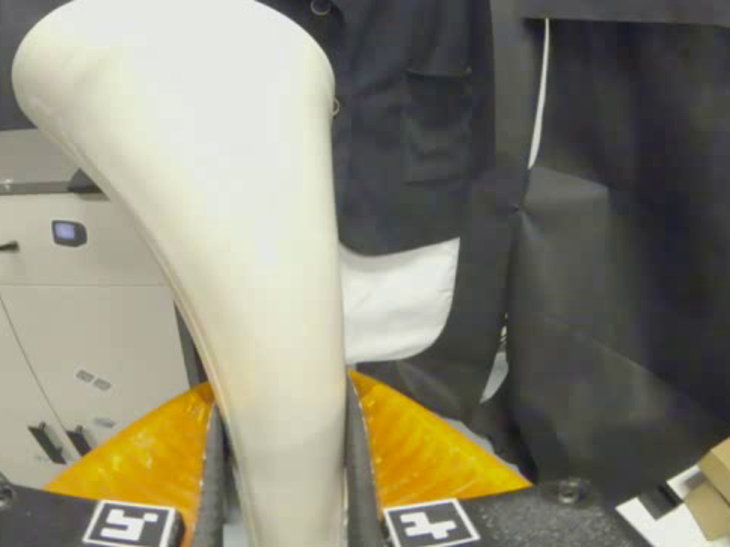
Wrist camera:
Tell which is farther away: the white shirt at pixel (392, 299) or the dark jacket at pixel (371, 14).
The white shirt
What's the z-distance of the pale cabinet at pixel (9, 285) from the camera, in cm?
Around 52.0 cm
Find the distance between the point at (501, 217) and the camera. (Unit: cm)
Around 122.3 cm
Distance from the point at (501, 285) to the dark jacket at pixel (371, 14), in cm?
Around 99.9 cm
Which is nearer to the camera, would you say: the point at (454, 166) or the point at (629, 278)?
The point at (454, 166)
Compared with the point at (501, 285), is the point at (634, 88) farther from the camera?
No
